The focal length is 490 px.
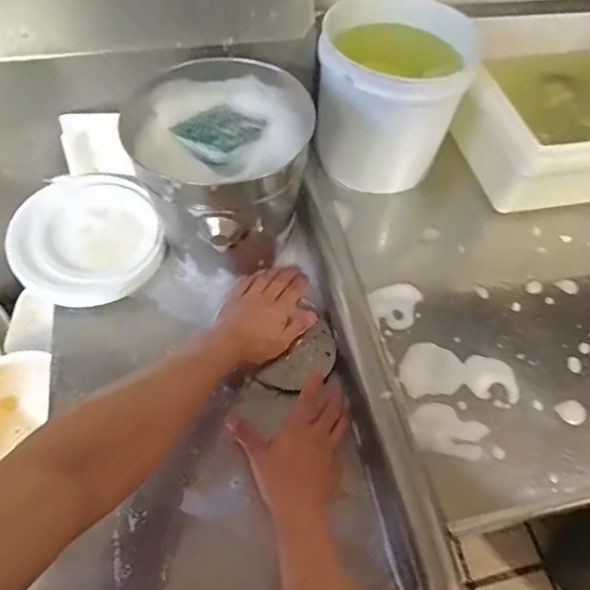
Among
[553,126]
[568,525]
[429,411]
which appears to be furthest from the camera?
[568,525]

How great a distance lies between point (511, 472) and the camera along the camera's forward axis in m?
0.486

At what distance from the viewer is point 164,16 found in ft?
2.170

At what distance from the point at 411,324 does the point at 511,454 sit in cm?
17.2

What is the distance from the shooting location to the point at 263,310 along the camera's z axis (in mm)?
575

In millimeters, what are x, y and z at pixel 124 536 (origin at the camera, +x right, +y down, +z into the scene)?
(-169, 239, 480)

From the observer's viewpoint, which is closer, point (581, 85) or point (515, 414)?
point (515, 414)

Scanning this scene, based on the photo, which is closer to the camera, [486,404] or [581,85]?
[486,404]

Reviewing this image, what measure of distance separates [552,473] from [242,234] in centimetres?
41.0

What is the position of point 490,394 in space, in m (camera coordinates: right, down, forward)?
(0.217, 0.111, 0.538)

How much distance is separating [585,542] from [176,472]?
1061mm

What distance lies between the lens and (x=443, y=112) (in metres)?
0.607

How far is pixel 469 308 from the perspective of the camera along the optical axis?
593mm

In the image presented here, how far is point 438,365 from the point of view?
0.553m

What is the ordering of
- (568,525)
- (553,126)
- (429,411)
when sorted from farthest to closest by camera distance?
1. (568,525)
2. (553,126)
3. (429,411)

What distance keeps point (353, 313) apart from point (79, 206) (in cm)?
38.1

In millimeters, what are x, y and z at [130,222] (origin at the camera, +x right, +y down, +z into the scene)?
(-218, -96, 643)

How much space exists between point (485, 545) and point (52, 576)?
1090 mm

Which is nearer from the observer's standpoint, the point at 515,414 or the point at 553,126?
the point at 515,414

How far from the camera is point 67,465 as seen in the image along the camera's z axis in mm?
336

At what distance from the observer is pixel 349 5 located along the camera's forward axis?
0.604 meters

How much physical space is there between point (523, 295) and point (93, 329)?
1.751 ft

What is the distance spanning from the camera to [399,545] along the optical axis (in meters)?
0.470
